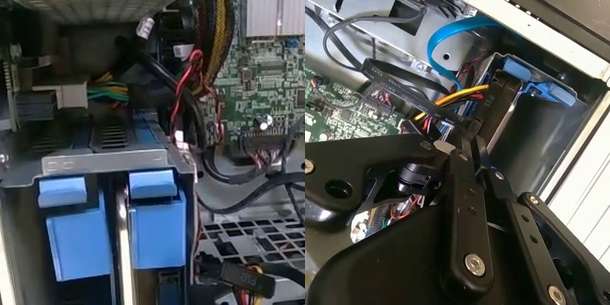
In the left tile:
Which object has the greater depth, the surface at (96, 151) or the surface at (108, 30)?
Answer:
the surface at (108, 30)
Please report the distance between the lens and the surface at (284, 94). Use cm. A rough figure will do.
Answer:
~29 centimeters
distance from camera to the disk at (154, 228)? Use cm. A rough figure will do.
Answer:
~16 centimeters
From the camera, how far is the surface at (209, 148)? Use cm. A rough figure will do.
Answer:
~30 centimeters
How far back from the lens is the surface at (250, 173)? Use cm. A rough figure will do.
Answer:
~30 centimeters
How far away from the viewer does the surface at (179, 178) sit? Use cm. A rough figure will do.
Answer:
~16 centimeters
